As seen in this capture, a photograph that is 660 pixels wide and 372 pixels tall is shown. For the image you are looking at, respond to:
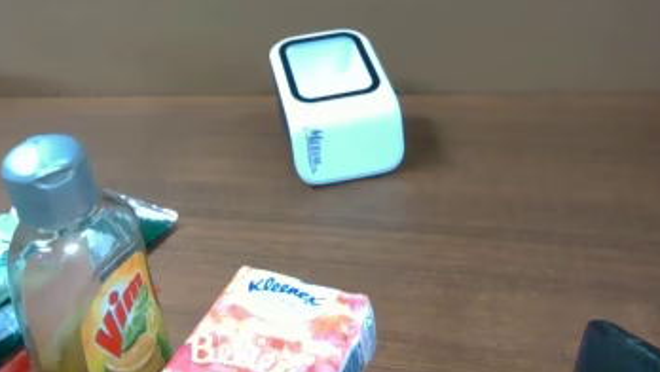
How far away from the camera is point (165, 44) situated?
65.7cm

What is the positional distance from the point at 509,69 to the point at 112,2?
0.420 meters

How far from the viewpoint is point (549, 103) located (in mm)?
586

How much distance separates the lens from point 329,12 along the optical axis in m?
0.601

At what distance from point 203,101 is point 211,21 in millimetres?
89

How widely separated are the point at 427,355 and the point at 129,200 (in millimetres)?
275

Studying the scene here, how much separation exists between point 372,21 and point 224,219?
260 millimetres

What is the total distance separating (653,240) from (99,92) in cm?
58.2

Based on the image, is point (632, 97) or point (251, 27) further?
point (251, 27)

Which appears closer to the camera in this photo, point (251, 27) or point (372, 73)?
point (372, 73)

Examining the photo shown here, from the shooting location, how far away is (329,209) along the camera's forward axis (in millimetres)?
466

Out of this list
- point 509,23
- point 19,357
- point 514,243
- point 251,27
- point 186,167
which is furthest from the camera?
point 251,27

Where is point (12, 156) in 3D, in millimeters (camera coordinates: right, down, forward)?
(-117, -10, 217)

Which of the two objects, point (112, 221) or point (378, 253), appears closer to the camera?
point (112, 221)

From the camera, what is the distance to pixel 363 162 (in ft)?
1.609

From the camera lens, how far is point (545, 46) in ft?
1.909

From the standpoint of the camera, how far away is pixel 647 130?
528 mm

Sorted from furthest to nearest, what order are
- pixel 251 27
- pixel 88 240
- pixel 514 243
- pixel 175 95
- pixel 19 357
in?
pixel 175 95 → pixel 251 27 → pixel 514 243 → pixel 19 357 → pixel 88 240

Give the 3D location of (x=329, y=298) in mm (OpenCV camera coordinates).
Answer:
(-1, 39, 220)

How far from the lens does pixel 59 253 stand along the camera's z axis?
0.745 feet

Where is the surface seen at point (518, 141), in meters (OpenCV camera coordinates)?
(0.157, -0.039, 0.531)

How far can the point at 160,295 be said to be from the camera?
1.300ft

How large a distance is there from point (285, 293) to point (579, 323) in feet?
0.660
